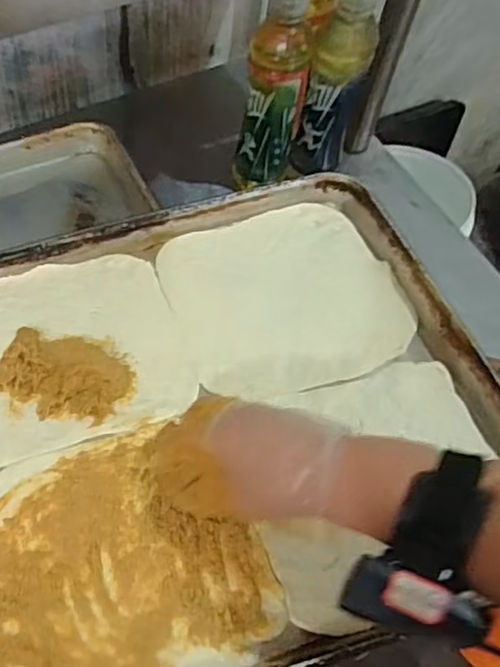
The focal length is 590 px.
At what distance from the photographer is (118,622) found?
1.195 ft

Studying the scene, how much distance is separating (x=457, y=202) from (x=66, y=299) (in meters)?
0.898

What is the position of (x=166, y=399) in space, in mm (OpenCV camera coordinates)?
(-70, 57, 481)

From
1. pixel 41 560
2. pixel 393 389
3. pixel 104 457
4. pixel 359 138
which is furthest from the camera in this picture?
pixel 359 138

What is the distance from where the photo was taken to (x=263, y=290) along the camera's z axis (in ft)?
1.839

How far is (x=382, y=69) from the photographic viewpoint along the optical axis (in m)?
0.877

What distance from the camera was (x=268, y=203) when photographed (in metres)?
0.621

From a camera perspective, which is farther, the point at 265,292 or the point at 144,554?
the point at 265,292

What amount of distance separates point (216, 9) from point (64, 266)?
2.109 ft

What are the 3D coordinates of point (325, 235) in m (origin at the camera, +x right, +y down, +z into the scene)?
(0.059, -0.078, 0.614)

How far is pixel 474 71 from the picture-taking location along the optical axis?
143.7 cm

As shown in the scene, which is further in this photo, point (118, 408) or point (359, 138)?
point (359, 138)

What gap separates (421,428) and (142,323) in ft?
0.793

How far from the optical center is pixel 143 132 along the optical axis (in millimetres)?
1057

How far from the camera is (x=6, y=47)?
887 mm

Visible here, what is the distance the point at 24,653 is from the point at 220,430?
200 millimetres

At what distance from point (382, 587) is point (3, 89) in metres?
0.892

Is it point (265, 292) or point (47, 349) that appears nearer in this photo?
point (47, 349)

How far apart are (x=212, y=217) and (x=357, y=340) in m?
0.179

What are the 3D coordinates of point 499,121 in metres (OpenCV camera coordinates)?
(0.499, -0.411, 1.576)

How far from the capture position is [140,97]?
1.033m

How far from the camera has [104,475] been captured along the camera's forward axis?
1.411ft

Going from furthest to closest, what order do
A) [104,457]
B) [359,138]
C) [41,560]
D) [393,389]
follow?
1. [359,138]
2. [393,389]
3. [104,457]
4. [41,560]
